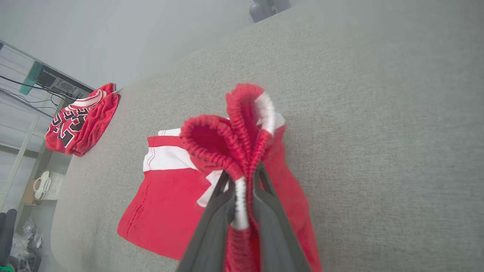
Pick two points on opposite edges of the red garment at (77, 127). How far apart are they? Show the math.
True size ≈ 21.4 cm
Edge pixels: (52, 150), (116, 93)
Size in the image = sqrt((116 - 52)^2 + (150 - 93)^2) = 86 px
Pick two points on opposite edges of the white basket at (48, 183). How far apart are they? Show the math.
True size ≈ 18.4 cm
Edge pixels: (43, 199), (52, 171)
Size in the image = sqrt((52 - 43)^2 + (199 - 171)^2) = 29 px
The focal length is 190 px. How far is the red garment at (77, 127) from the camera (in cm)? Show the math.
Distance = focal length * true size / size in the image = 190 * 21.4 / 86 = 47.3 cm
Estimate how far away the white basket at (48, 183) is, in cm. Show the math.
Distance = focal length * true size / size in the image = 190 * 18.4 / 29 = 120.6 cm
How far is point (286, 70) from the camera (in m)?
0.241
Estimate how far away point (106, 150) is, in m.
0.403
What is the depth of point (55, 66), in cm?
82.6
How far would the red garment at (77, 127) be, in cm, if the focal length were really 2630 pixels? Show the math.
Distance = focal length * true size / size in the image = 2630 * 21.4 / 86 = 654.4 cm
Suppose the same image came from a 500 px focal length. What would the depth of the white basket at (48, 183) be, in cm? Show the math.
Distance = focal length * true size / size in the image = 500 * 18.4 / 29 = 317.2 cm
